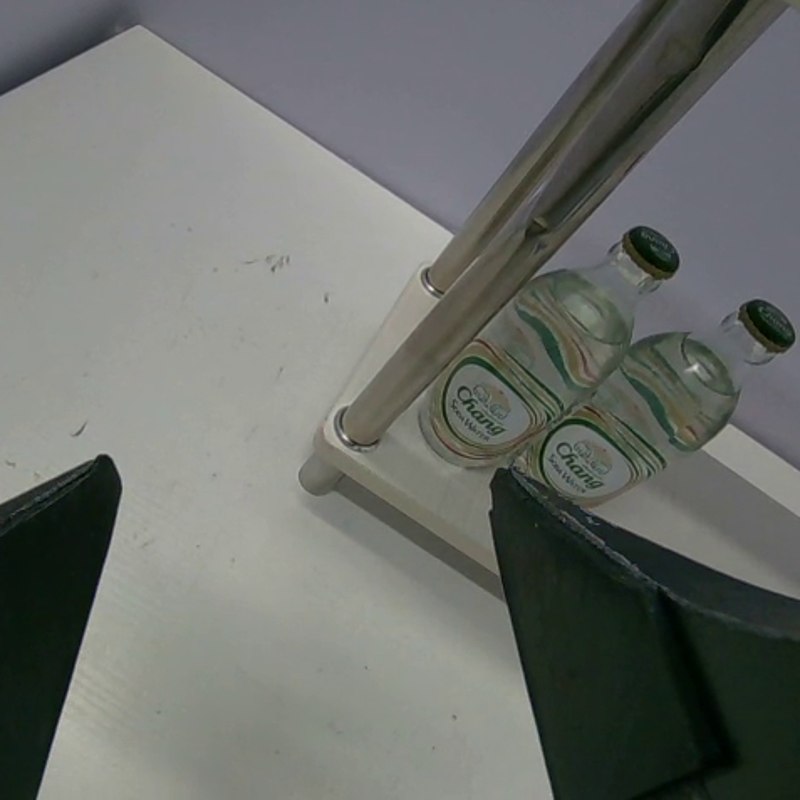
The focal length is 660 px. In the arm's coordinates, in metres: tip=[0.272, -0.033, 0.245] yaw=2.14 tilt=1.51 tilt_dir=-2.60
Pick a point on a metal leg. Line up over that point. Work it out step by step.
Metal leg: pixel (678, 41)
Where the gripper would land: (120, 685)
Gap right in the picture ≈ 0.084 m
Gap up in the picture ≈ 0.131 m
Picture right, in the arm's axes = (cos(yaw), sin(yaw)) = (cos(2.14), sin(2.14)) = (-0.539, 0.842)
Picture up, in the arm's axes = (-sin(yaw), cos(yaw)) = (-0.842, -0.539)
Move = gap right × picture right + gap up × picture up = 0.084 × (-0.539, 0.842) + 0.131 × (-0.842, -0.539) = (-0.156, 0.000) m
New position = tip + move = (0.272, -0.033) + (-0.156, 0.000) = (0.116, -0.033) m
Length of the move = √((-0.156)² + 0.000²) = 0.156 m
Already lined up (within 0.02 m)? 0.156 ≥ 0.02, so no
